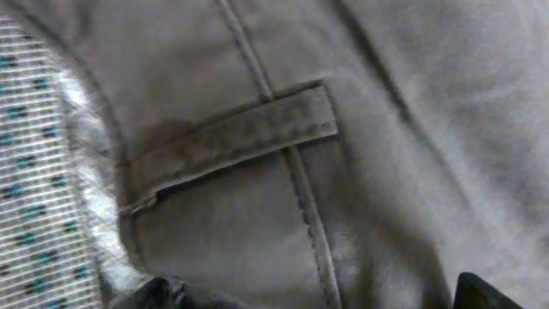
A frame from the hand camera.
how far away is the point at (140, 8) from the camera in this shot
A) 10.7cm B) 22.3cm
A

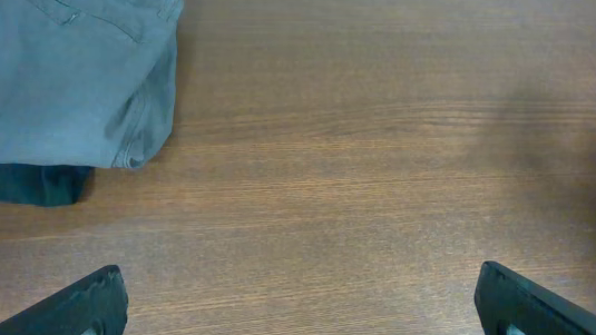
how far away is the point at (263, 36) from the camera in this shot
A) 96.6cm B) 48.1cm C) 11.9cm D) 24.0cm
B

